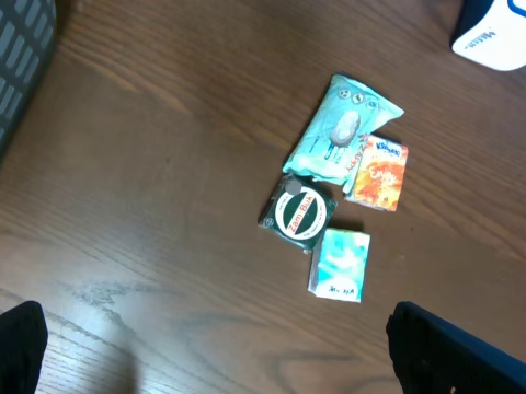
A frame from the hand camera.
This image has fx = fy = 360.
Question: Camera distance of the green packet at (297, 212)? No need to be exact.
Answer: 38 cm

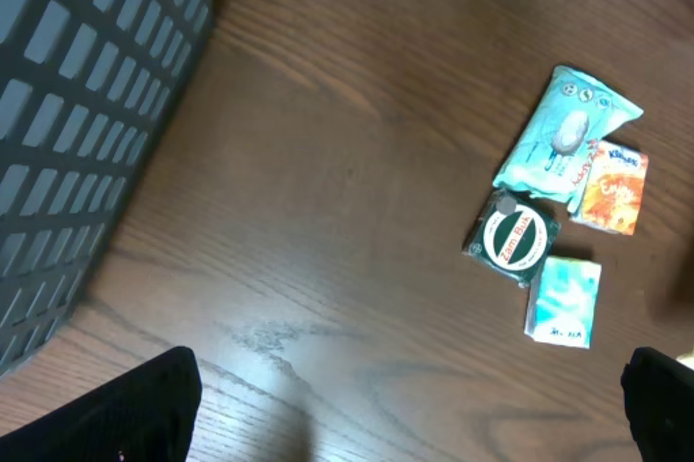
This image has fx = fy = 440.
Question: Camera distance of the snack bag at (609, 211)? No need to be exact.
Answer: 38 cm

